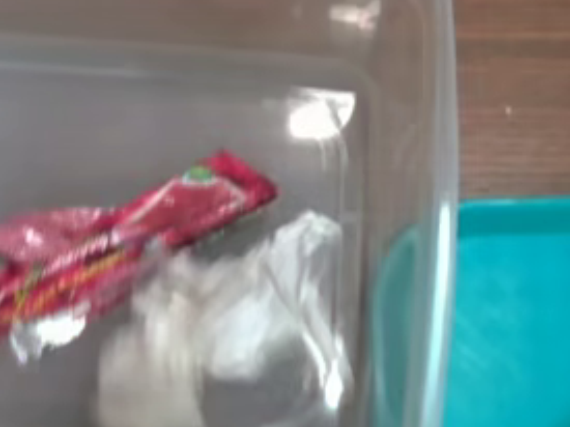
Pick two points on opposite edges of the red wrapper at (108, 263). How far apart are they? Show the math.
Actual span ≈ 4.0 cm
Edge pixels: (90, 207), (120, 300)
Apparent span = sqrt((120 - 90)^2 + (300 - 207)^2) = 98 px
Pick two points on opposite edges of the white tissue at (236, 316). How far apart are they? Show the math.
Actual span ≈ 11.6 cm
Edge pixels: (97, 411), (328, 254)
Apparent span = sqrt((328 - 97)^2 + (411 - 254)^2) = 279 px
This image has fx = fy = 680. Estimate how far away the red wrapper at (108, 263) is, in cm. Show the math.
Depth = focal length * actual span / apparent span = 680 * 4.0 / 98 = 27.8 cm
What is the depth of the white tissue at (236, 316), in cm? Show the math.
Depth = focal length * actual span / apparent span = 680 * 11.6 / 279 = 28.3 cm
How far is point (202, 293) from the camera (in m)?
0.262
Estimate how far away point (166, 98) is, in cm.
31.3
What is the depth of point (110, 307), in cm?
27.3
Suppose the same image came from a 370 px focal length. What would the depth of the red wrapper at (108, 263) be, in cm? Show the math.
Depth = focal length * actual span / apparent span = 370 * 4.0 / 98 = 15.1 cm
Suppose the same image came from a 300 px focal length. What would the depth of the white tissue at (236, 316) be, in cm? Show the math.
Depth = focal length * actual span / apparent span = 300 * 11.6 / 279 = 12.5 cm
